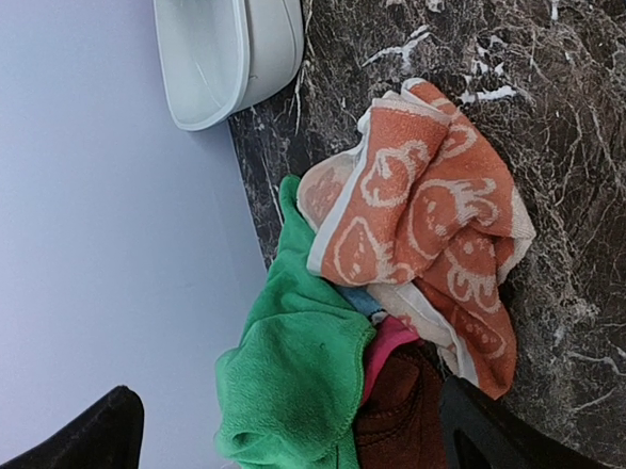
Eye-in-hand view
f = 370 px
The along-axis distance from the fingertips to the bright green towel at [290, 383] works out to 0.095 meters.
